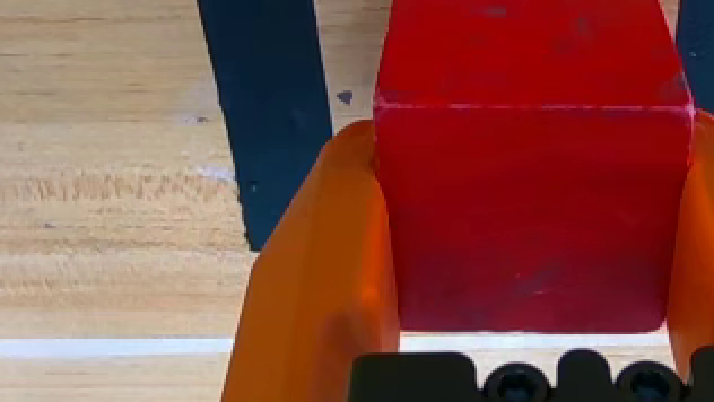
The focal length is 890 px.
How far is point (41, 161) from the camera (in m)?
0.172
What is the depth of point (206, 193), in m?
0.176
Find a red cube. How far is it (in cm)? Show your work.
Position in the image: (532, 100)
Edges: (378, 151), (690, 151)
Size in pixels = 690 - 378 = 312 px
True size ≈ 3.9 cm
Distance = focal length · true size / size in pixels = 890 · 3.9 / 312 = 11.1 cm
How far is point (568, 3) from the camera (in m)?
0.130
